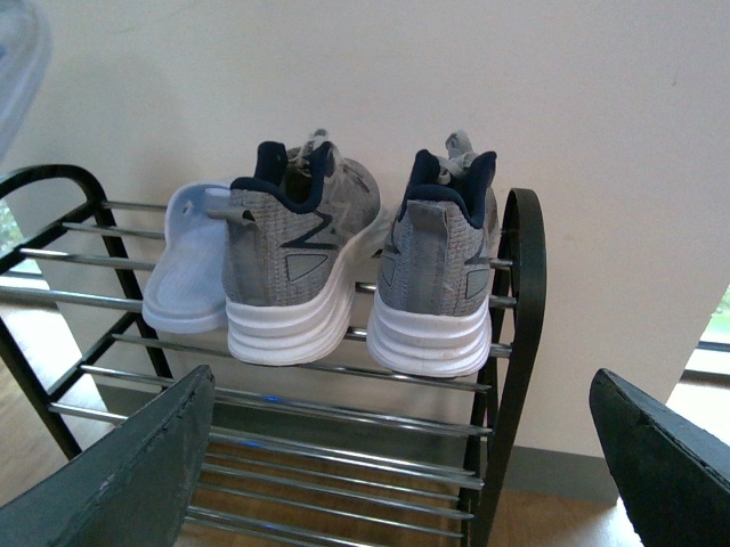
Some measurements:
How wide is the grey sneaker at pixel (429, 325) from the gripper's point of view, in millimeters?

approximately 66 millimeters

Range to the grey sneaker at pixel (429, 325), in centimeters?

approximately 28.3 centimeters

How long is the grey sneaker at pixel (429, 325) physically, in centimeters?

approximately 14.2 centimeters

